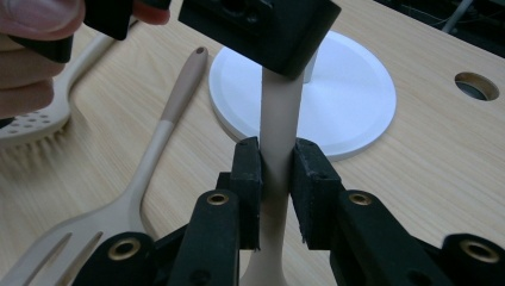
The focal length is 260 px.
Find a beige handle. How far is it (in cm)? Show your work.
Pixel: (192, 72)
Endpoints: (176, 80), (194, 89)
Size in pixels = sqrt((194 - 176)^2 + (89 - 80)^2) = 20 px
Actual size: about 2.2 cm
Depth = focal length * actual size / size in pixels = 260 * 2.2 / 20 = 28.6 cm
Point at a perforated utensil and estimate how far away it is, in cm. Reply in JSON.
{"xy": [66, 246], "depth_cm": 17.4}
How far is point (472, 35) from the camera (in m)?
1.482
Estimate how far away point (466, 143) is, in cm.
26.6
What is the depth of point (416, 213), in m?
0.222
